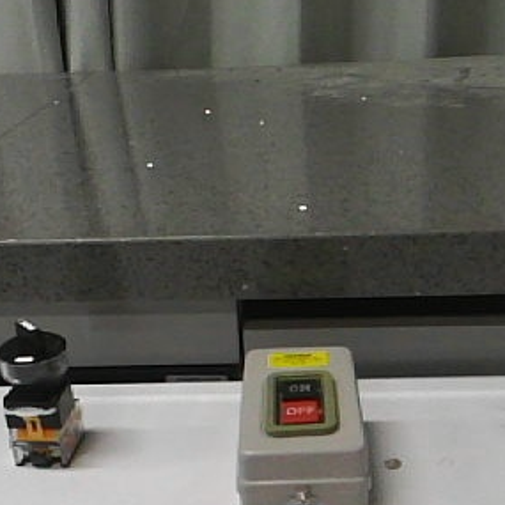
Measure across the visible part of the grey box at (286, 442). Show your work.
Actual span ≈ 5.6 cm
Edge pixels: (240, 442), (367, 442)
Span in pixels = 367 − 240 = 127 px
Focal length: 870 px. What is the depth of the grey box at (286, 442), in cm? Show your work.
Depth = focal length × actual span ÷ span in pixels = 870 × 5.6 ÷ 127 = 38.4 cm
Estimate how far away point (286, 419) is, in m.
0.397
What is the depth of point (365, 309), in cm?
52.7
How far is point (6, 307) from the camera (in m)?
0.529
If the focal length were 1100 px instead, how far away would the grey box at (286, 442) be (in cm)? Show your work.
Depth = focal length × actual span ÷ span in pixels = 1100 × 5.6 ÷ 127 = 48.5 cm
